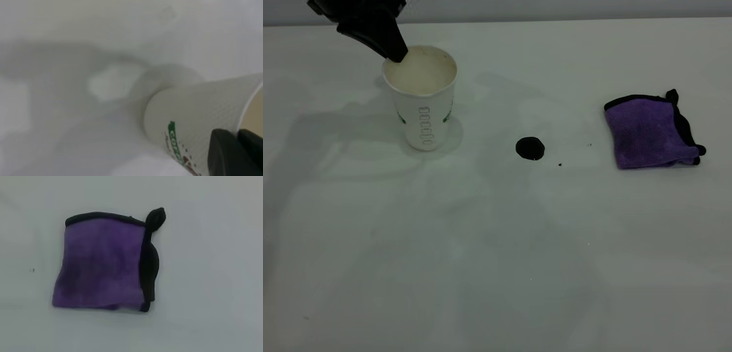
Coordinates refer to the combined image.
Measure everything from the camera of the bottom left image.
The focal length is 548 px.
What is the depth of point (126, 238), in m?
0.598
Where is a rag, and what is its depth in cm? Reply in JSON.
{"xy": [102, 276], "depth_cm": 57.8}
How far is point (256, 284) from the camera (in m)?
0.578
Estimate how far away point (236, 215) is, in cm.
62.8
